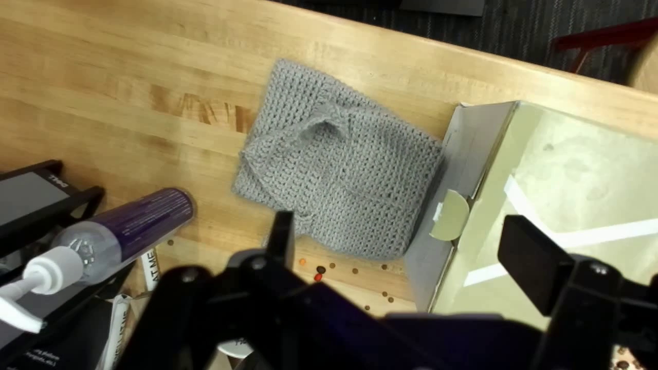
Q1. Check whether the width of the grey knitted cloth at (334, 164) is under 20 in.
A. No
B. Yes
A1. B

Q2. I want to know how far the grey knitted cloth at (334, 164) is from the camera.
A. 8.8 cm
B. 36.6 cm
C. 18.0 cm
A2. B

